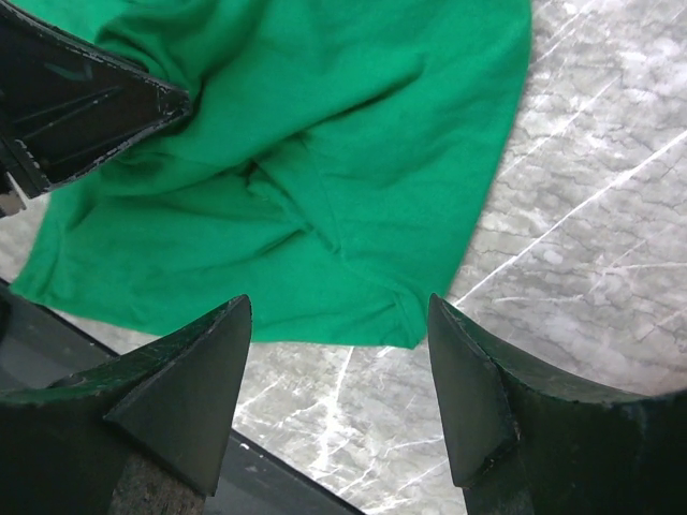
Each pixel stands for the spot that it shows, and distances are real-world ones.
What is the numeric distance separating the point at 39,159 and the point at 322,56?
138mm

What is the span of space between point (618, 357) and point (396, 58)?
200mm

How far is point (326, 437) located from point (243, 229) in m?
0.15

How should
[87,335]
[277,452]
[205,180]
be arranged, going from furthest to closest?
[87,335] → [277,452] → [205,180]

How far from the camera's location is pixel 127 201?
234 mm

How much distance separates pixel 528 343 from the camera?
23.8 cm

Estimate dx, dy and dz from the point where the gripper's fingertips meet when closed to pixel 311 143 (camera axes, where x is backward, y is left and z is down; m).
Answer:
(-0.073, 0.016, -0.078)

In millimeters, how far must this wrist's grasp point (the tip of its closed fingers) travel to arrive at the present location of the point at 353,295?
104

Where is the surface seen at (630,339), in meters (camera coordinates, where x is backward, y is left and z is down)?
(-0.225, -0.150, 0.045)

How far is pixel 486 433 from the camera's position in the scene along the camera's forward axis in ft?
0.27

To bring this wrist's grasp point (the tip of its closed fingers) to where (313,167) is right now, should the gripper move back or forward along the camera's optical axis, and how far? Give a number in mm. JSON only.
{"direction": "forward", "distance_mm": 79}

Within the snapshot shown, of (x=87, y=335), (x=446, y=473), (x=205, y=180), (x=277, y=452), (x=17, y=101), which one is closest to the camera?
(x=17, y=101)

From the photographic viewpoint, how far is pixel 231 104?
0.22 m

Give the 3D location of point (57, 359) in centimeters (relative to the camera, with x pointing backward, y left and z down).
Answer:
(-31.7, 22.4, 7.9)

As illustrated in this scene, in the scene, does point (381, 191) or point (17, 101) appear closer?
point (17, 101)

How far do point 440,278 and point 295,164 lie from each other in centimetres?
10.1

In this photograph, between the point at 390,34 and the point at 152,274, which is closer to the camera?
the point at 390,34

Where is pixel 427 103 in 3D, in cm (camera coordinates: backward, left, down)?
(-20.8, -3.7, -7.5)

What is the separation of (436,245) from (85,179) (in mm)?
206

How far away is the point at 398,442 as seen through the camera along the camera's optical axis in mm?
266

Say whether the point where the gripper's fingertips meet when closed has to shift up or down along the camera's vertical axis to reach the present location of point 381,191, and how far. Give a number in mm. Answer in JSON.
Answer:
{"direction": "up", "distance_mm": 53}

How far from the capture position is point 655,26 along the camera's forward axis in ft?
0.66

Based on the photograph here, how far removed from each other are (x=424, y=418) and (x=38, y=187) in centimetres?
23.4

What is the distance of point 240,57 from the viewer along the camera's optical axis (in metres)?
0.22

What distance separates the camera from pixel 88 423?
0.06 metres

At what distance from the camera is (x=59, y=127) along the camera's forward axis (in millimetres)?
177

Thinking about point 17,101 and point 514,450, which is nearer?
point 514,450
